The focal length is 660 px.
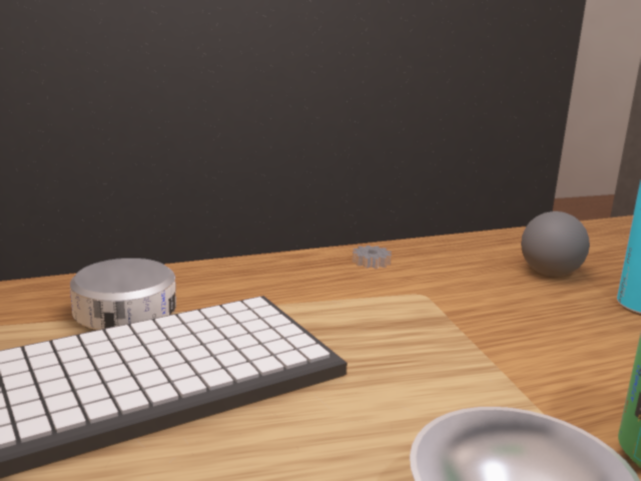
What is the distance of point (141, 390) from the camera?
1.398 feet

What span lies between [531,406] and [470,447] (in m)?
0.094

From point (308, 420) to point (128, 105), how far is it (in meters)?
0.634

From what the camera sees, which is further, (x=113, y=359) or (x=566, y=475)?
(x=113, y=359)

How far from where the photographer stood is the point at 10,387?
418mm

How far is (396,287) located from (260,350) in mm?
204

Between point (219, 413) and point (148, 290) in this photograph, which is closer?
point (219, 413)

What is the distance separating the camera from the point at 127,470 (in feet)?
1.225

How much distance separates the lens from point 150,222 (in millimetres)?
982

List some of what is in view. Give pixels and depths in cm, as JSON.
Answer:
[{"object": "ball", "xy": [555, 244], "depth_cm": 64.4}, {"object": "can", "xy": [122, 293], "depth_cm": 51.7}, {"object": "gear", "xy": [372, 257], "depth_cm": 68.5}, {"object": "keyboard", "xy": [150, 378], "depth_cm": 43.5}]

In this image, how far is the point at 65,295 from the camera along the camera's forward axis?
594mm

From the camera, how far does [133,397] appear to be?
0.413m

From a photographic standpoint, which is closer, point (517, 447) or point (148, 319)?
point (517, 447)

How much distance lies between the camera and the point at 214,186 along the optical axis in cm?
100.2

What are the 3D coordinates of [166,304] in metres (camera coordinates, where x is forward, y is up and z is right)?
(0.543, -0.053, -0.127)

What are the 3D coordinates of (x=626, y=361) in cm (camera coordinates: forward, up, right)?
(51.7, -9.5, 24.0)

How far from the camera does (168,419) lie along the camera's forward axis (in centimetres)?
40.7
